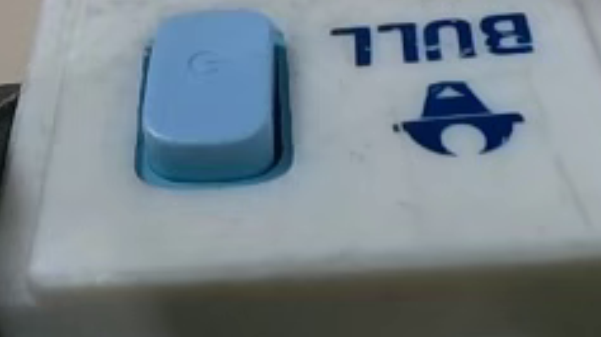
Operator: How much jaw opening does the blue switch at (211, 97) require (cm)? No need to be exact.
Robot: 1
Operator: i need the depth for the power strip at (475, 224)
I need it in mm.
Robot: 73
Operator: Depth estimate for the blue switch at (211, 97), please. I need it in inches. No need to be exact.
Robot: 3
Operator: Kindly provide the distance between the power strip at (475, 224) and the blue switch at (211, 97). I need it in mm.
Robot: 23
